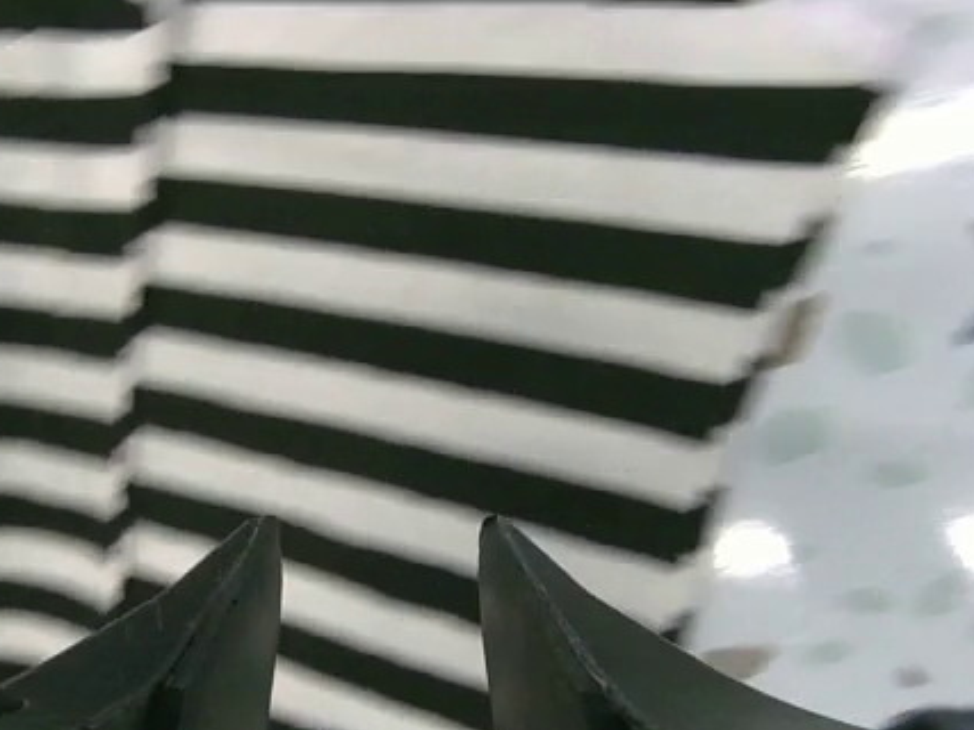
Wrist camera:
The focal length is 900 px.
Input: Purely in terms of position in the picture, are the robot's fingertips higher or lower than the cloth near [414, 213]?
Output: lower
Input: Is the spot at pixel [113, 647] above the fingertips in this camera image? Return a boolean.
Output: false
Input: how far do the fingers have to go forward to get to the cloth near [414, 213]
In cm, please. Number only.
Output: 13.7
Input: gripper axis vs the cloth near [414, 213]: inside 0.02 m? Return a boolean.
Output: false
